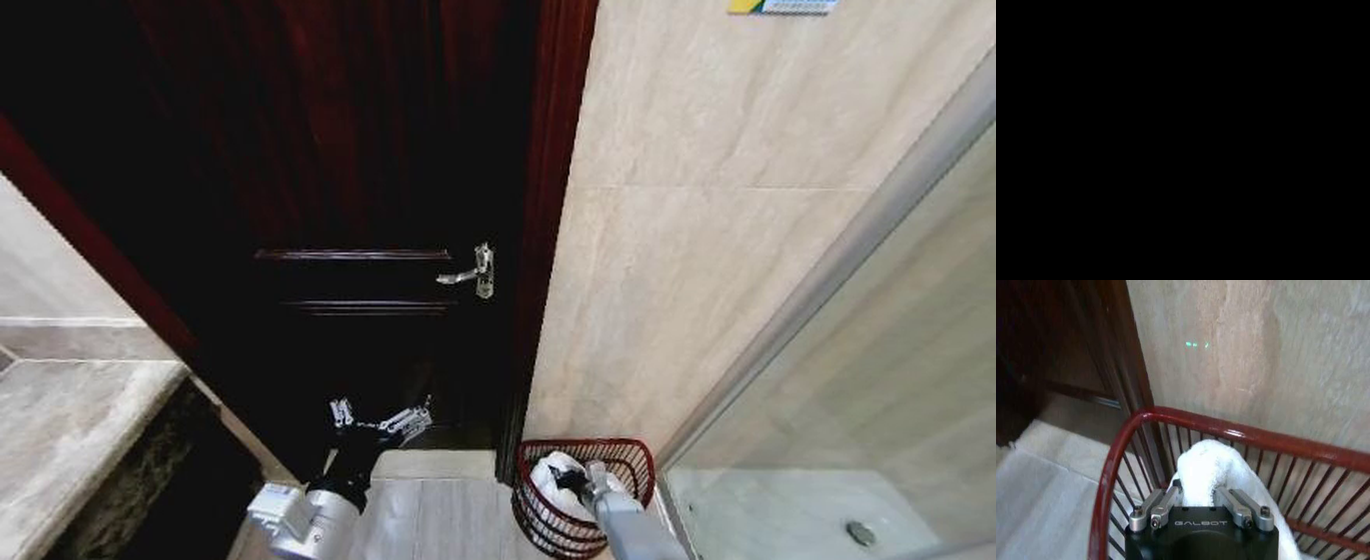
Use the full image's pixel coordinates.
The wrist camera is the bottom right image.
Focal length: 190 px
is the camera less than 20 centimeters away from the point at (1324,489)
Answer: No.
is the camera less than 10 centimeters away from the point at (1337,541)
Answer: No.
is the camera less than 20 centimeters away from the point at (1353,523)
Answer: No.
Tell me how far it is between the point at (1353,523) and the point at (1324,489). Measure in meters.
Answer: They're about 0.067 meters apart.
